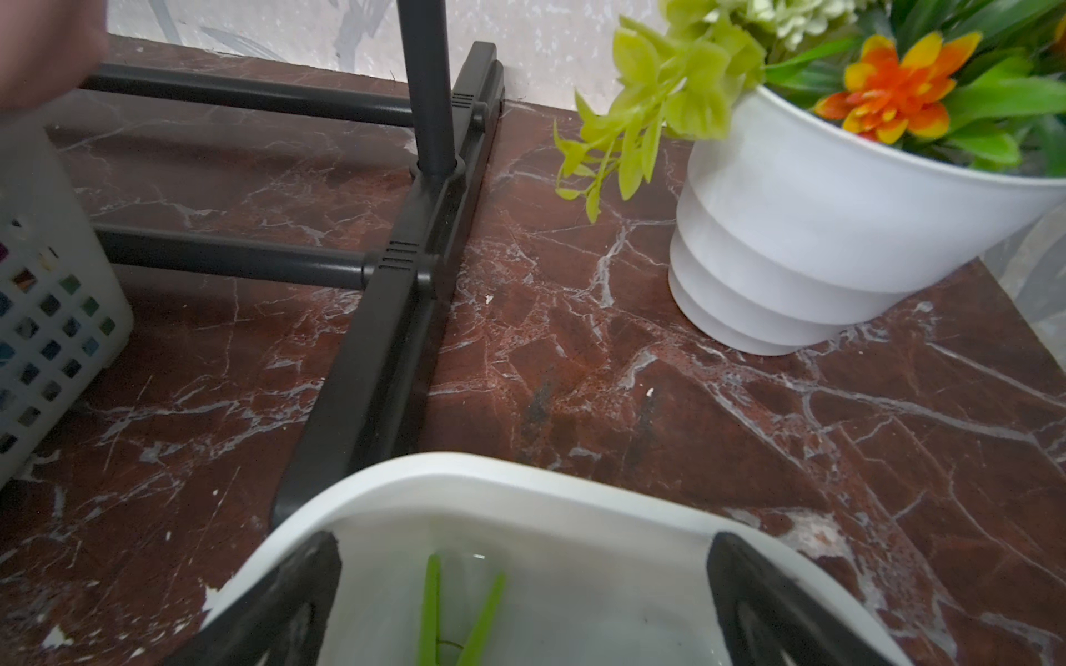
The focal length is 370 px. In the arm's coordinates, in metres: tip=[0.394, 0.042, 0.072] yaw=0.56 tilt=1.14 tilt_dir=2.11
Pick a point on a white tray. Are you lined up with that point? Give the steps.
White tray: pixel (519, 479)
Where the gripper would land if it went straight down: (514, 581)
Error right in the picture: about -0.001 m
Error up in the picture: about 0.015 m
Picture right, in the arm's axes = (cos(yaw), sin(yaw)) = (cos(0.56), sin(0.56)) = (0.847, 0.531)
Picture up, in the arm's axes = (-sin(yaw), cos(yaw)) = (-0.531, 0.847)
Move = error right * picture right + error up * picture up = -0.001 * (0.847, 0.531) + 0.015 * (-0.531, 0.847) = (-0.009, 0.012) m
New position = tip + move = (0.394, 0.042) + (-0.009, 0.012) = (0.385, 0.054) m
Length of the move = sqrt((-0.009)^2 + 0.012^2) = 0.015 m
Lined up (within 0.02 m)? 0.015 < 0.02, so yes
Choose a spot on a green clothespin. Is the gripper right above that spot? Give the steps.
Green clothespin: pixel (430, 616)
Where the gripper would land if it went straight down: (514, 581)
Error right in the picture: about -0.029 m
Error up in the picture: about -0.010 m
Picture right, in the arm's axes = (cos(yaw), sin(yaw)) = (cos(0.56), sin(0.56)) = (0.847, 0.531)
Picture up, in the arm's axes = (-sin(yaw), cos(yaw)) = (-0.531, 0.847)
Move = error right * picture right + error up * picture up = -0.029 * (0.847, 0.531) + (-0.010) * (-0.531, 0.847) = (-0.019, -0.024) m
New position = tip + move = (0.394, 0.042) + (-0.019, -0.024) = (0.375, 0.018) m
Length of the move = sqrt((-0.019)^2 + (-0.024)^2) = 0.031 m
Lined up (within 0.02 m)? 0.031 >= 0.02, so no
